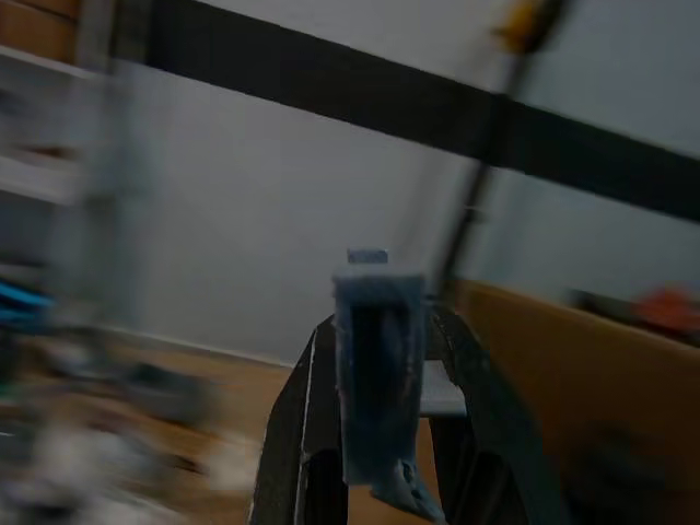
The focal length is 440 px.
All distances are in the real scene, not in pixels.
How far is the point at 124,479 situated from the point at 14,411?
0.404 ft

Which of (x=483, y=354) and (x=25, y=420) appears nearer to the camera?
(x=483, y=354)

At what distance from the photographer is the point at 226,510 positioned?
11.97 inches

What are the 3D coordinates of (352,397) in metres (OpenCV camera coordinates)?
(0.000, 0.021, 0.067)

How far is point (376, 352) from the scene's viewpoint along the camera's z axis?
2.55 inches

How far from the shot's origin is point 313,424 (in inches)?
2.66

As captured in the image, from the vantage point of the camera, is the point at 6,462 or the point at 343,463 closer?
the point at 343,463

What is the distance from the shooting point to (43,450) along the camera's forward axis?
29.3cm

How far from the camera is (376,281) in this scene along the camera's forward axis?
0.063 m

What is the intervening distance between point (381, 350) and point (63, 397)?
412mm

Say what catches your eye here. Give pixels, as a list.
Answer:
- box wall (525, 372)

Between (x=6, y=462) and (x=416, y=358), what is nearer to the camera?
(x=416, y=358)

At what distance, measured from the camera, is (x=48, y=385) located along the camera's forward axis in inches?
15.38

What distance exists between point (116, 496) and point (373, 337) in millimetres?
281

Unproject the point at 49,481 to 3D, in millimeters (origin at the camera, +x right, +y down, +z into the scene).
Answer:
(-185, 138, 268)

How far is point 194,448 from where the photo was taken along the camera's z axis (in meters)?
0.355

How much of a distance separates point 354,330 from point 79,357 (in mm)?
449

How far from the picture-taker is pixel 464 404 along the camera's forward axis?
0.070 m
